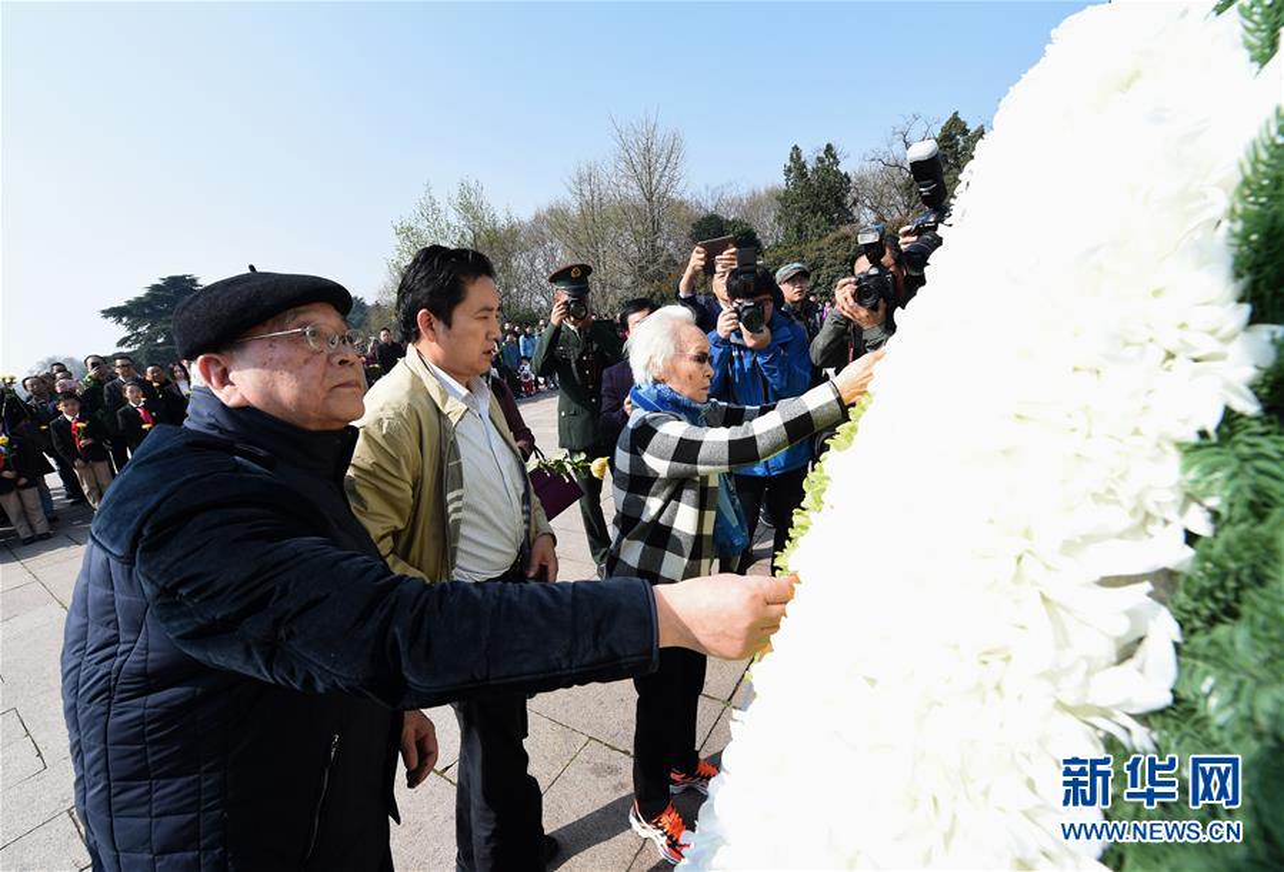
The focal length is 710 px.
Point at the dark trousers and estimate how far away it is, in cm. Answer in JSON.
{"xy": [666, 725], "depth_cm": 176.8}
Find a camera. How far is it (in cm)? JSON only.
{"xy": [930, 200], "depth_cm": 191.1}
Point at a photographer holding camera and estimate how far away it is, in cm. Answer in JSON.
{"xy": [760, 381], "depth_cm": 283.4}
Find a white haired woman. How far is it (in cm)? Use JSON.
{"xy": [691, 524], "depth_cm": 168.0}
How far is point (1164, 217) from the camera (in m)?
0.62
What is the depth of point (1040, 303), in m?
0.67
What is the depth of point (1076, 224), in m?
0.66
